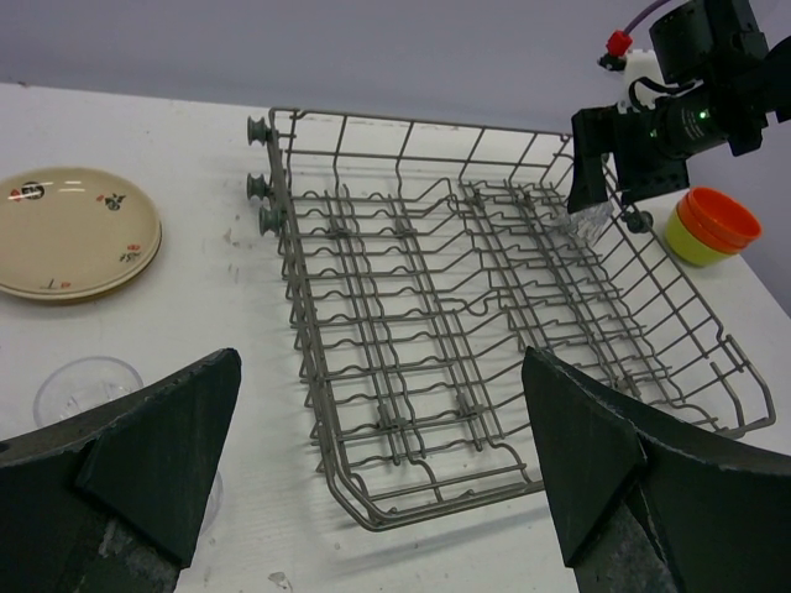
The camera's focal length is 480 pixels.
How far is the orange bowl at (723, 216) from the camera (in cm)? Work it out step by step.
Physical size ≈ 11.0 cm
Edges: (696, 188), (749, 241)
Apparent size = √((749 − 696)² + (241 − 188)²) = 75 px
Depth = focal length × physical size ÷ apparent size = 480 × 11.0 ÷ 75 = 70.4 cm
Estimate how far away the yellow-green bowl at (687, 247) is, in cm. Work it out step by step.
Physical size ≈ 8.5 cm
Edges: (667, 225), (713, 262)
Apparent size = √((713 − 667)² + (262 − 225)²) = 59 px
Depth = focal length × physical size ÷ apparent size = 480 × 8.5 ÷ 59 = 69.2 cm
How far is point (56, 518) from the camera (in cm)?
7.1
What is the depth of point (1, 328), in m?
0.390
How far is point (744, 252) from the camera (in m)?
0.833
